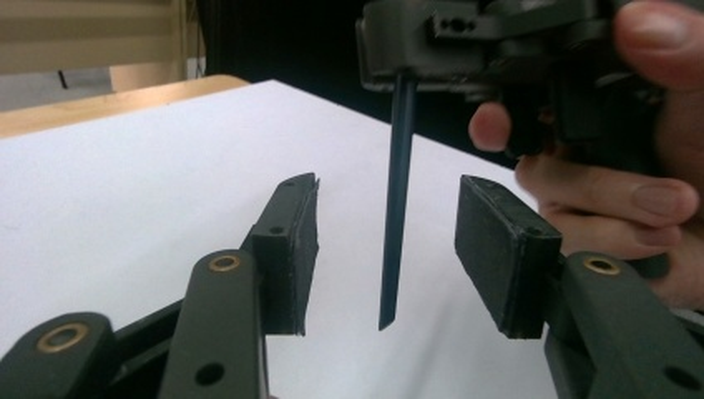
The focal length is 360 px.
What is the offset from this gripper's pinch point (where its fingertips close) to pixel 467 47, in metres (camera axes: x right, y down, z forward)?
(0.028, -0.056, 0.005)

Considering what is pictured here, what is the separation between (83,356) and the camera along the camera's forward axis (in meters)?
0.053

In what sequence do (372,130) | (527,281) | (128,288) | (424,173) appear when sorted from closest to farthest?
(527,281) → (128,288) → (424,173) → (372,130)

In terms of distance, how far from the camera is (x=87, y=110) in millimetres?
411

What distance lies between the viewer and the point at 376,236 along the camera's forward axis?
29.4cm

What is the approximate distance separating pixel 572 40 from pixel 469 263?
0.245ft

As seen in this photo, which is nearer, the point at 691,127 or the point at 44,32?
the point at 691,127

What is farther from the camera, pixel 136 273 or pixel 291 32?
pixel 291 32

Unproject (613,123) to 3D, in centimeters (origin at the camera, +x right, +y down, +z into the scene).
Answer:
(10.8, -3.0, 14.5)

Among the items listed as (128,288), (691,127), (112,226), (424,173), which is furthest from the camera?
(424,173)

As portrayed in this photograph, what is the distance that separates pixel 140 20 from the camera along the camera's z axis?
4.924 ft

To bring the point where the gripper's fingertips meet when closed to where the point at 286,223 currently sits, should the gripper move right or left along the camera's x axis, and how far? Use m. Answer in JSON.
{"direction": "left", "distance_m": 0.025}

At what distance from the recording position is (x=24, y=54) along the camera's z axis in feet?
4.109

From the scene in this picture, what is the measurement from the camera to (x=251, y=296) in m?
0.063

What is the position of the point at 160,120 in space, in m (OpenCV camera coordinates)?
(-0.205, -0.084, 0.387)

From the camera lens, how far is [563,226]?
0.149 meters

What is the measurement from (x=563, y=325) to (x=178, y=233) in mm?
243

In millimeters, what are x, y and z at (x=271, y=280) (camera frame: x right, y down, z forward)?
(-17, 18, 78)

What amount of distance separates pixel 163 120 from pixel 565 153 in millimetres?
382

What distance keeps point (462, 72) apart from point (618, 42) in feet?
0.149

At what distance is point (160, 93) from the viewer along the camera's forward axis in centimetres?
49.2

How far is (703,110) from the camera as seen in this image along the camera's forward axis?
124 mm

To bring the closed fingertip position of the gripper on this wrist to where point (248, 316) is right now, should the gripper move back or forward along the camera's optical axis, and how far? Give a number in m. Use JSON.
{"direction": "back", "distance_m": 0.054}

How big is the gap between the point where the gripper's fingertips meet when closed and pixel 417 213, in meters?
0.231

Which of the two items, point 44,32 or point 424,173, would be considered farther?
point 44,32

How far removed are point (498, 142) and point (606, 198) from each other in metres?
0.044

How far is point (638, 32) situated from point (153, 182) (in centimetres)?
31.3
